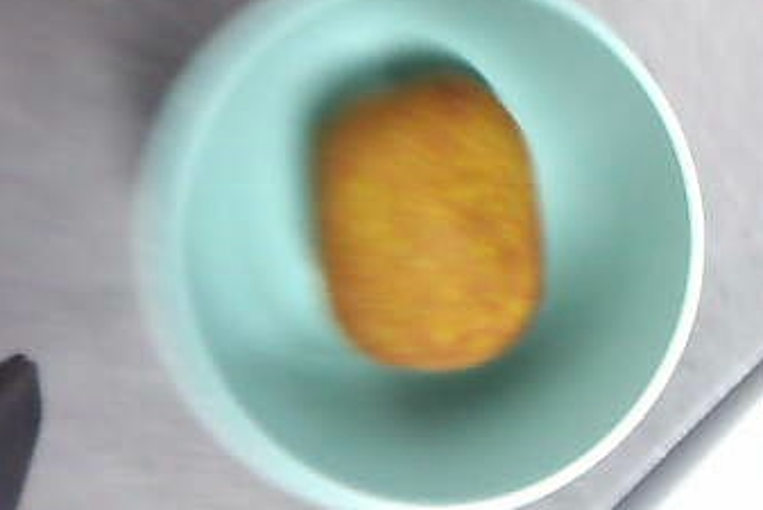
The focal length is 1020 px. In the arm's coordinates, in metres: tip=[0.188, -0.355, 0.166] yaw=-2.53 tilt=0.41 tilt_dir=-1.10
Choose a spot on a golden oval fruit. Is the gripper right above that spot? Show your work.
Golden oval fruit: at (429, 221)
Spot straight below the gripper: (390, 286)
Error right in the picture ~ 0.008 m
Error up in the picture ~ 0.015 m
Picture right, in the arm's axes = (cos(yaw), sin(yaw)) = (cos(-2.53), sin(-2.53)) = (-0.819, -0.574)
Picture up, in the arm's axes = (-sin(yaw), cos(yaw)) = (0.574, -0.819)
Move = error right * picture right + error up * picture up = 0.008 * (-0.819, -0.574) + 0.015 * (0.574, -0.819) = (0.002, -0.017) m
New position = tip + move = (0.188, -0.355) + (0.002, -0.017) = (0.190, -0.372) m
Distance to move = sqrt(0.002**2 + (-0.017)**2) = 0.017 m
Lined up (within 0.02 m)? 0.017 < 0.02, so yes
